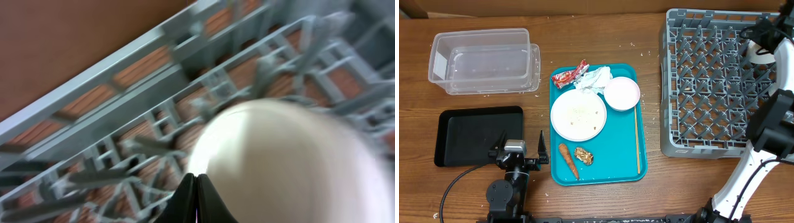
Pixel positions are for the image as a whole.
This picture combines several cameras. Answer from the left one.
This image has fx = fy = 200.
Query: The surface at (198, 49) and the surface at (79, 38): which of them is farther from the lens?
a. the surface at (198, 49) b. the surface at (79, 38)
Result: b
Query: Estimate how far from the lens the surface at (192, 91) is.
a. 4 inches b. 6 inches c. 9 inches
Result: c
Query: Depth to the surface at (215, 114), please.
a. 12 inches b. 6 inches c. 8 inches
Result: c
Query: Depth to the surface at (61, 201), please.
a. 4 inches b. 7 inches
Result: b
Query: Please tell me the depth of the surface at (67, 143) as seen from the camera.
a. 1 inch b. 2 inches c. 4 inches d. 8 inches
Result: d
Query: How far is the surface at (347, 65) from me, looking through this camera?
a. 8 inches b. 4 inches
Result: a
